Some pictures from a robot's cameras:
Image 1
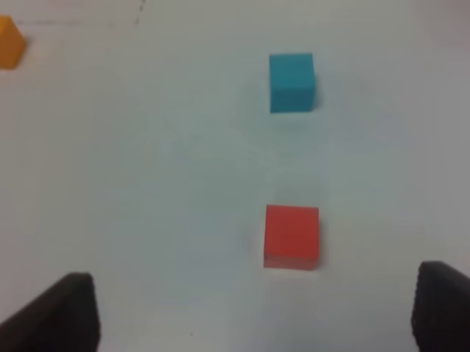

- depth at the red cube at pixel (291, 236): 32.2 centimetres
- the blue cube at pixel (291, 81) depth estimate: 39.6 centimetres
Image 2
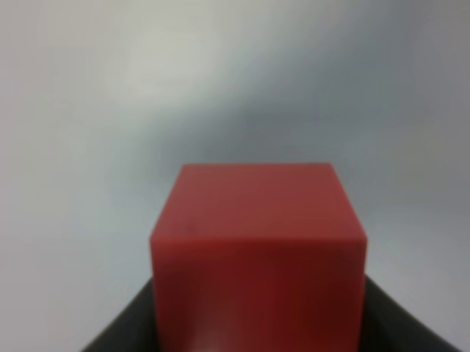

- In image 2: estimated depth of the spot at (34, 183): 16.2 centimetres
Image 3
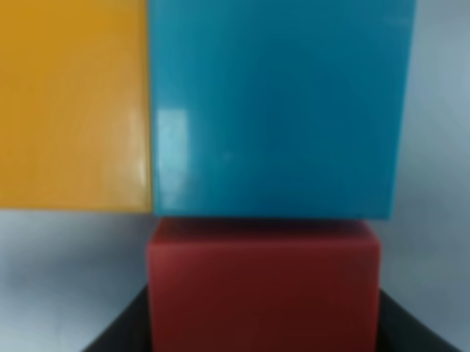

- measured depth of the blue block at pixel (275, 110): 7.9 centimetres
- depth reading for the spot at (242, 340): 8.5 centimetres
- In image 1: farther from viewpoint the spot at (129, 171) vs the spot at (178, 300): The spot at (129, 171)
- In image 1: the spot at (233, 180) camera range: 38.3 centimetres
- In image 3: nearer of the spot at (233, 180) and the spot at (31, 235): The spot at (233, 180)
